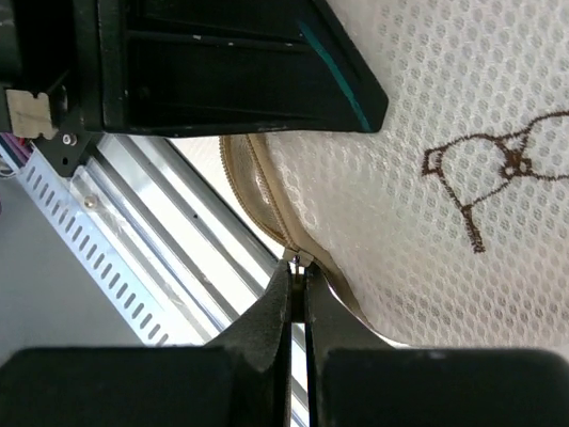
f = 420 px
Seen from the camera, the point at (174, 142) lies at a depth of 31.6 cm.
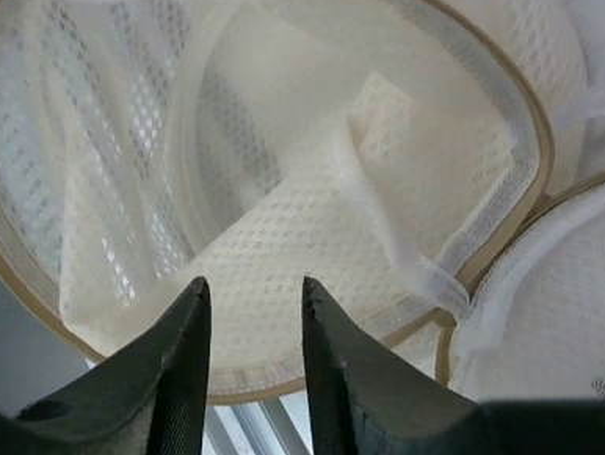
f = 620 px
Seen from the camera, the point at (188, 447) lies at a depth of 9.8 cm.
